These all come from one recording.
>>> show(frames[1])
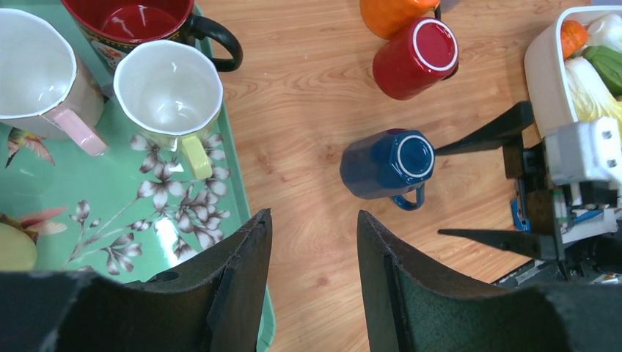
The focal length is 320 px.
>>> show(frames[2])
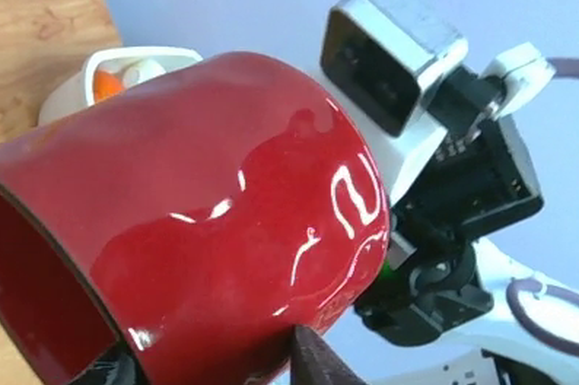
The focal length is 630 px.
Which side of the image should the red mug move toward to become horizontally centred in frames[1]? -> Left
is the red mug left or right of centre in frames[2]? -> Left
